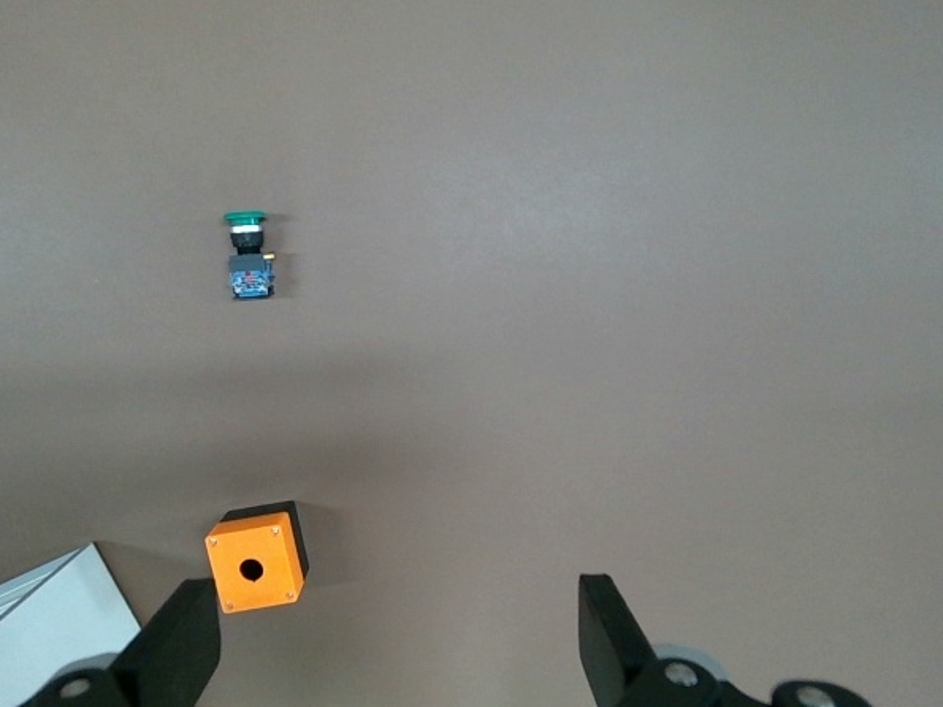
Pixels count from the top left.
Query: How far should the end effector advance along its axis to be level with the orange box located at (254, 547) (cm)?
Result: 38.8
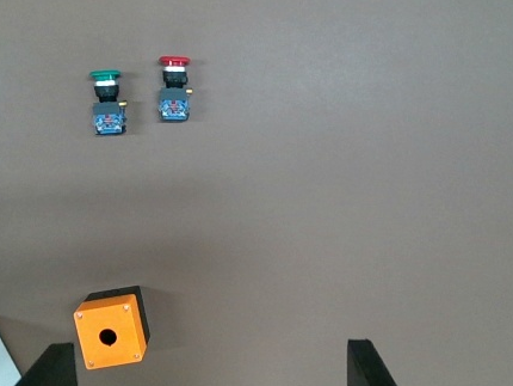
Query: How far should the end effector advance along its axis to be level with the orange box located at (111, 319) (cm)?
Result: 39.4
